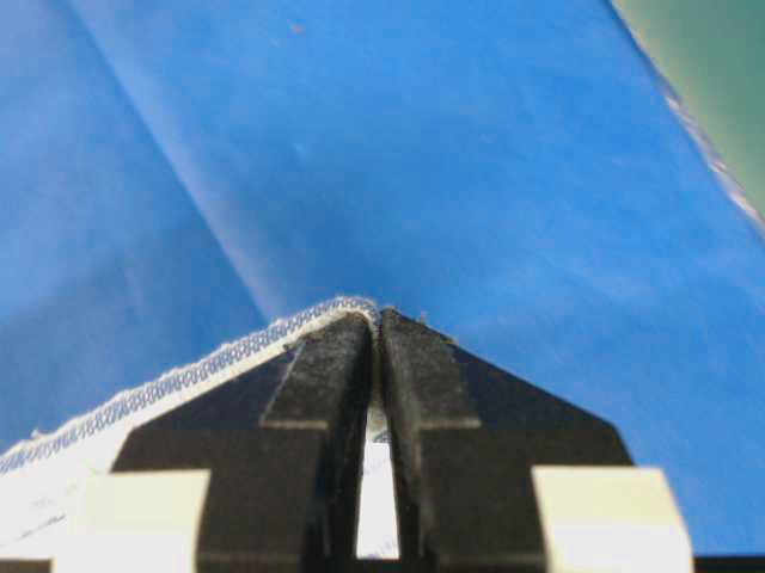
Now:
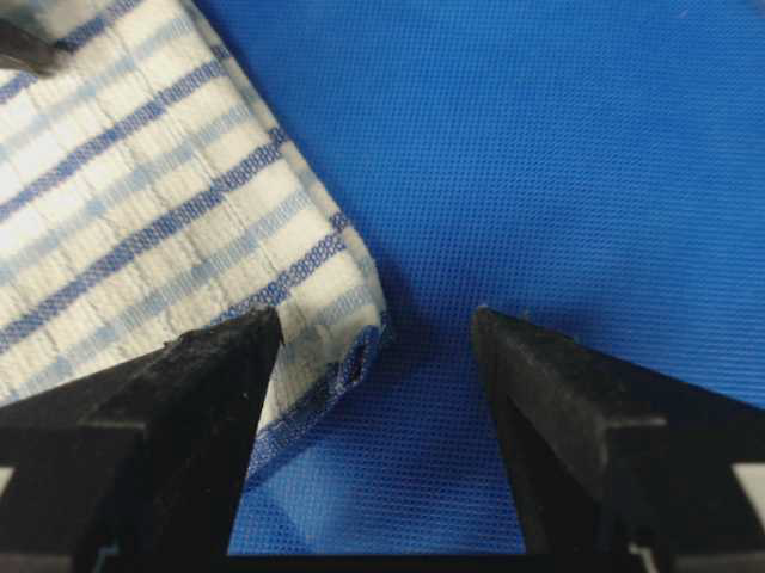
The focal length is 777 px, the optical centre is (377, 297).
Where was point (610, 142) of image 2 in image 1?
[700, 395]
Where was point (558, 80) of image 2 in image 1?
[667, 346]
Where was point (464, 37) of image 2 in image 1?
[604, 305]
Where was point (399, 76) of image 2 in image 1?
[558, 330]
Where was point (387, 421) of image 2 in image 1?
out of view
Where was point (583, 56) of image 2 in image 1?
[685, 330]
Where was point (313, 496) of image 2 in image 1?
out of view
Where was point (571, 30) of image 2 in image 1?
[678, 310]
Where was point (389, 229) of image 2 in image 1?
hidden
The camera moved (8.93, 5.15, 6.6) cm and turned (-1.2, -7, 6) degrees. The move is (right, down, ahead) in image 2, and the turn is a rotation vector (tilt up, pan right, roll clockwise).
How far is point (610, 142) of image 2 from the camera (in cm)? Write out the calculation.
In image 1: (700, 395)
Lens distortion: small
Corrected for the turn = (700, 395) rotated by (1.2, 7, -6) degrees = (825, 343)
Parallax in x = 825 - 610 = 215 px
Pixels from centre = 825 - 377 = 448 px
Depth = (focal length × move right - pixels from centre × move ahead) / parallax = (777 × 8.93 - 448 × 6.6) / 215 = (6938.61 - 2956.8) / 215 = 3981.81 / 215 = 18.5 cm
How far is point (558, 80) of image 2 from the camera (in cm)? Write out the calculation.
In image 1: (667, 346)
Lens distortion: small
Corrected for the turn = (667, 346) rotated by (1.2, 7, -6) degrees = (783, 295)
Parallax in x = 783 - 558 = 225 px
Pixels from centre = 783 - 377 = 406 px
Depth = (focal length × move right - pixels from centre × move ahead) / parallax = (777 × 8.93 - 406 × 6.6) / 225 = (6938.61 - 2679.6) / 225 = 4259.01 / 225 = 18.9 cm
